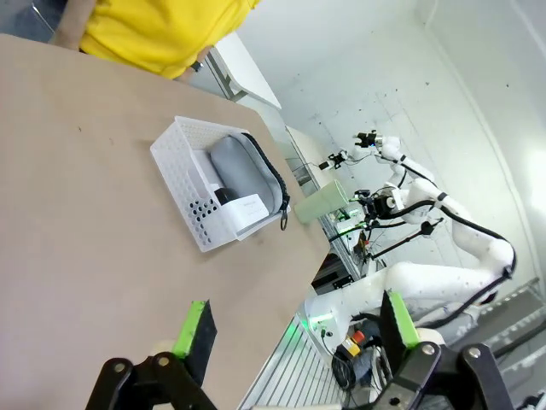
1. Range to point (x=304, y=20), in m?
It's about 2.554 meters away.
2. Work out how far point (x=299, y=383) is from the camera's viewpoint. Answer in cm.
Its depth is about 76.1 centimeters.
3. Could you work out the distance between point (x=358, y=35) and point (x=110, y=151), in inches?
My estimate is 134.5 inches.
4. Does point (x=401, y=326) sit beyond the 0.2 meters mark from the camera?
No.
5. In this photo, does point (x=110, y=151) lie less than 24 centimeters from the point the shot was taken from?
No.
